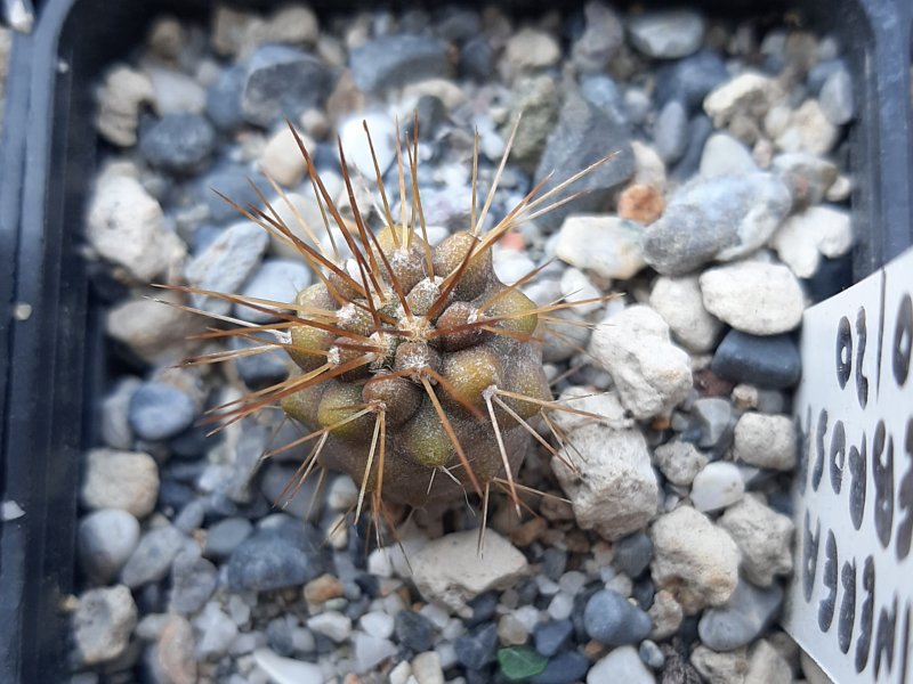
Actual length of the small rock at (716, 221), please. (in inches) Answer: 0.5 inches
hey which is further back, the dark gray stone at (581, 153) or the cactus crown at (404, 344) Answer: the dark gray stone
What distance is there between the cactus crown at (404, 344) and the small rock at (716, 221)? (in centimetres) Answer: 3.2 centimetres
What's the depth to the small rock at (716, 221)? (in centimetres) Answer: 9.8 centimetres
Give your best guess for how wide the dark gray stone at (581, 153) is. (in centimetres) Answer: 0.7 centimetres
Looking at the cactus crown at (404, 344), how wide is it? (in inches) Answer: 1.0 inches
